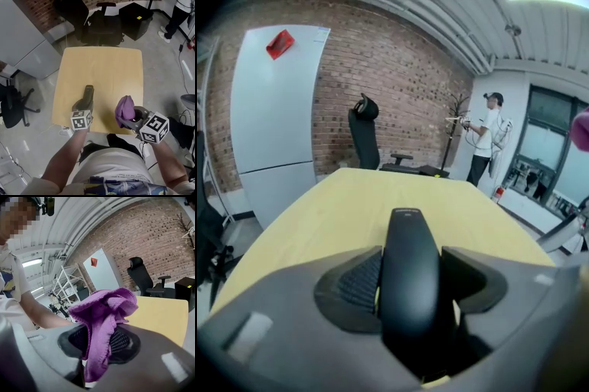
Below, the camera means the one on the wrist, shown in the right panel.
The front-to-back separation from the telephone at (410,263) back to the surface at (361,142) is 65.4 cm.
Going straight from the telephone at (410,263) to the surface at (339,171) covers 44.2 cm.
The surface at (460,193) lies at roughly 36.9 cm from the camera.
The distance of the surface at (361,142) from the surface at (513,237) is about 88.6 cm.
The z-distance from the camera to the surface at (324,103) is 87.9 cm.
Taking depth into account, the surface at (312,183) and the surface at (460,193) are 85.5 cm apart.
